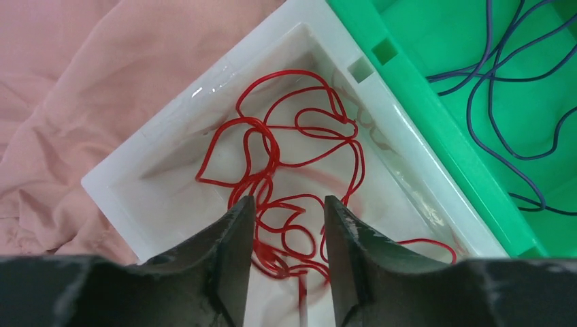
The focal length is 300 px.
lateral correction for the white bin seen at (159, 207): left
